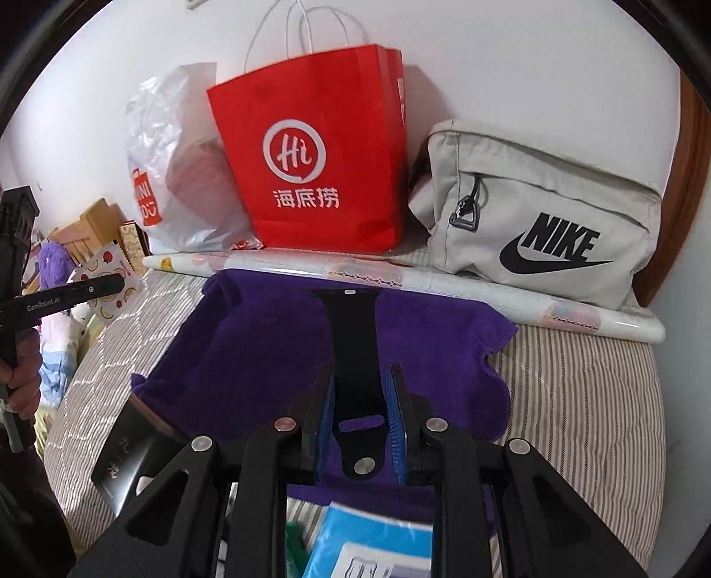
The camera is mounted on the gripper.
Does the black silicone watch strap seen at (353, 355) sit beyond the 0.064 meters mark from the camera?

Yes.

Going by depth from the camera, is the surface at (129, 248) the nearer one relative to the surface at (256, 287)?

No.

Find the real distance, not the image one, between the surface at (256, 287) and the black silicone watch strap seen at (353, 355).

0.248 meters.

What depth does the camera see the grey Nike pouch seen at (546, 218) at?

0.223 meters.

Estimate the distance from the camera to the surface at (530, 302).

0.253 meters.

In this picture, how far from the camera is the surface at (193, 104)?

0.253 meters.

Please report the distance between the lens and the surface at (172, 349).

0.258 meters.

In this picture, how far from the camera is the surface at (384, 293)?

0.283 meters.

